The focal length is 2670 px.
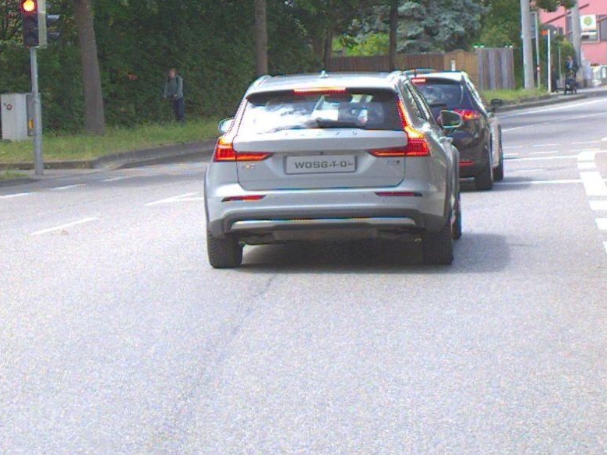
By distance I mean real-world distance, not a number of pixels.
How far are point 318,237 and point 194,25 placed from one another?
5242 centimetres

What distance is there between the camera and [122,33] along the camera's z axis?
68058mm

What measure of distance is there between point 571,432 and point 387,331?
4.18 m

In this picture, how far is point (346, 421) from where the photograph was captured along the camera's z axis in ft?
37.8

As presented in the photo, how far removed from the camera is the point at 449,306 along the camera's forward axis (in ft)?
56.2

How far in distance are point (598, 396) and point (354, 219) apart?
6.88m

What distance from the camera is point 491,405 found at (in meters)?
12.2

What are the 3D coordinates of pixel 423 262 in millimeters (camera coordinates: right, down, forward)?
(921, 273, 20683)

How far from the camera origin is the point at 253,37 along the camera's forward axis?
247 feet

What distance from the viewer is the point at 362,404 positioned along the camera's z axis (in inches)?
480

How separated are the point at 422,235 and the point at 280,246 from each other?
1.11 m

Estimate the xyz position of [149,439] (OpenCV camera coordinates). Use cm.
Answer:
(-62, 86, 1083)

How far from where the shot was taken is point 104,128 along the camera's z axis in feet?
198

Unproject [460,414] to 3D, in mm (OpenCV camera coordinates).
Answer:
(698, 822, 11970)

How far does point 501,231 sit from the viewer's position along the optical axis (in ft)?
79.9

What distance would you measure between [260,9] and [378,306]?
58.8 metres

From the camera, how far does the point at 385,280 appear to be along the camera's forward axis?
19.1 m
